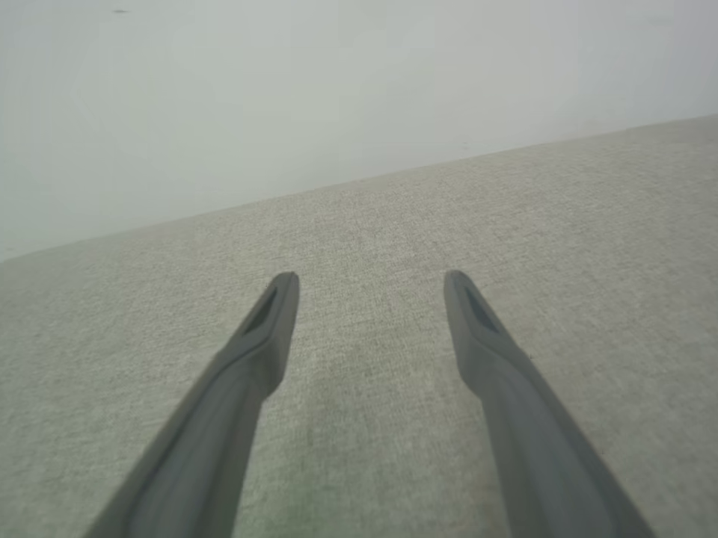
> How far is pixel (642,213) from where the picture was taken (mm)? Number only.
189
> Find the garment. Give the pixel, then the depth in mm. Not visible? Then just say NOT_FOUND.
NOT_FOUND
